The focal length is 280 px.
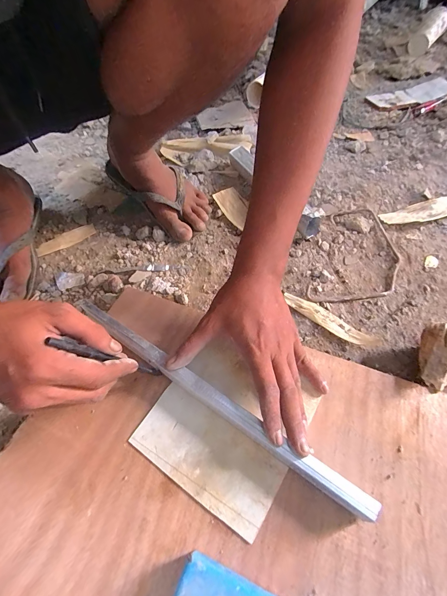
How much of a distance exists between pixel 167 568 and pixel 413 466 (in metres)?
0.237

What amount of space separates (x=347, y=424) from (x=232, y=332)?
0.497 feet

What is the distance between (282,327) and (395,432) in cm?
15.2

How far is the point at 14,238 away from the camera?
438 millimetres

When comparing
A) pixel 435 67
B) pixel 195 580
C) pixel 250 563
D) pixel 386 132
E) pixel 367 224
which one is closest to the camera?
pixel 195 580

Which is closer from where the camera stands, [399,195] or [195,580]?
[195,580]

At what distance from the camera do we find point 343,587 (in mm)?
224

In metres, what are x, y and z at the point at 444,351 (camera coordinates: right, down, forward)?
(0.227, 0.055, 0.291)

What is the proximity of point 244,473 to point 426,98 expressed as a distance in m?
0.829

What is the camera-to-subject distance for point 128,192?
20.65 inches

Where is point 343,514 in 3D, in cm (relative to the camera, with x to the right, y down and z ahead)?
(10.5, 18.9, 24.7)

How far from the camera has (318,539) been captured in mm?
241

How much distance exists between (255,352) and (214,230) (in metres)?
0.282

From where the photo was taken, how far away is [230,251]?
0.460 metres

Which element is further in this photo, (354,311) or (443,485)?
(354,311)

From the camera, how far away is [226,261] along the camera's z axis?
45.0cm

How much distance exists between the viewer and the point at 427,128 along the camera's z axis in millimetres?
585

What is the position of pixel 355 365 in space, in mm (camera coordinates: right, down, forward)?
(151, 77, 324)

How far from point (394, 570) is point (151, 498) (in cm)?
21.1

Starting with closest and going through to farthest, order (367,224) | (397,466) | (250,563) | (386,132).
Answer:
(250,563), (397,466), (367,224), (386,132)

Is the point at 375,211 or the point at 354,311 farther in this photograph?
the point at 375,211

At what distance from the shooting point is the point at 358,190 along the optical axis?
1.652 feet

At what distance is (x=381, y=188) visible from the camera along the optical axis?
0.502 m
